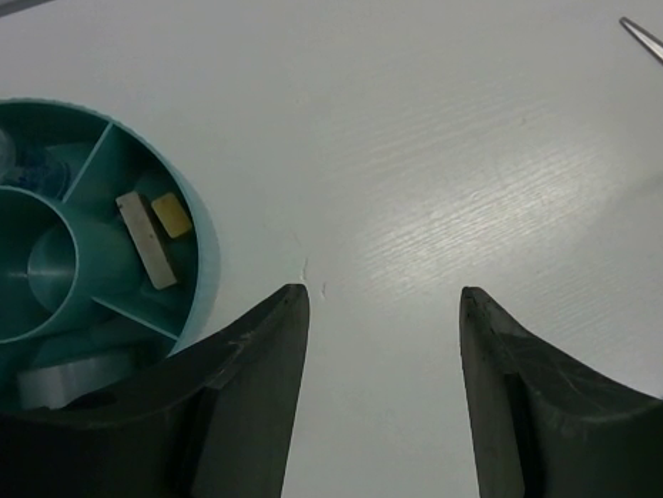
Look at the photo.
In photo terms, if a rope tied to the teal organiser cup located at (30, 257) is pulled leftwards, does the teal organiser cup located at (30, 257) move toward the centre or away from the centre? Return JSON. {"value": "away from the centre"}
After mirroring the image top-to-bottom, is the teal organiser cup located at (30, 257) on the right or left side? Return JSON. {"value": "left"}
